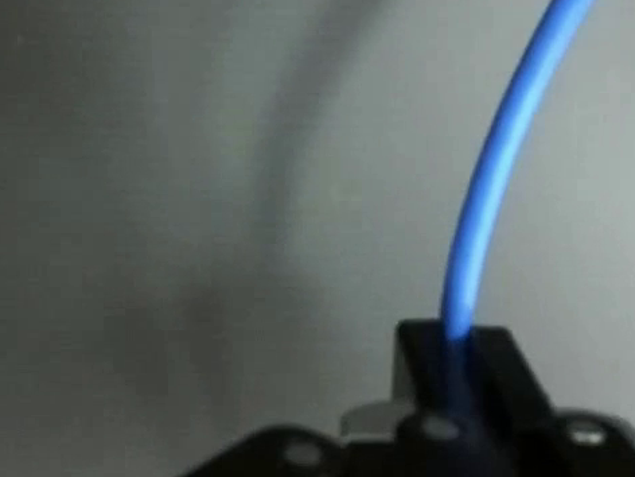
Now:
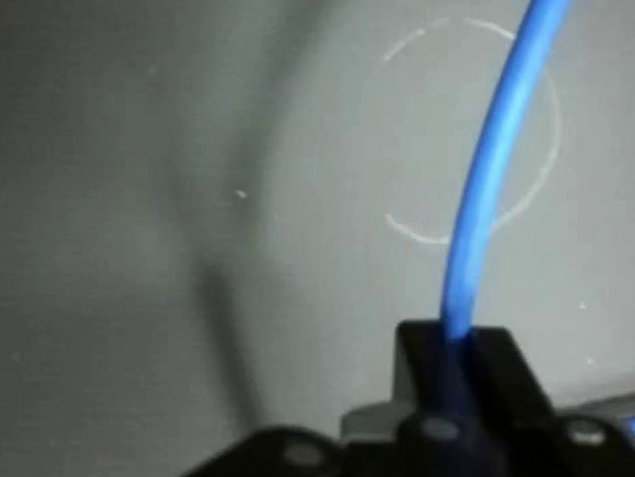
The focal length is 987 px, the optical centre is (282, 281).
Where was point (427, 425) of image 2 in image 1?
on the gripper
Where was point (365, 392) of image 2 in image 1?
out of view
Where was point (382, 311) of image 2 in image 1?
out of view
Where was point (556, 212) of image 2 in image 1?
out of view
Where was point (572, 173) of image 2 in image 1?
out of view
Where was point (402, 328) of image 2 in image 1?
on the gripper
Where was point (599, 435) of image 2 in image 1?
on the gripper
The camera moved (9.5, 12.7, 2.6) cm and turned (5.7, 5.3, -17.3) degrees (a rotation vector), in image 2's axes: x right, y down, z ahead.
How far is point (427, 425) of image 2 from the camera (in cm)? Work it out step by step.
Match in image 1: it moves with the camera, so can't triangulate
Depth ≈ 12.9 cm
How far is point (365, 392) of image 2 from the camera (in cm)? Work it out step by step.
Match in image 1: out of view, so can't triangulate
Depth ≈ 24.7 cm
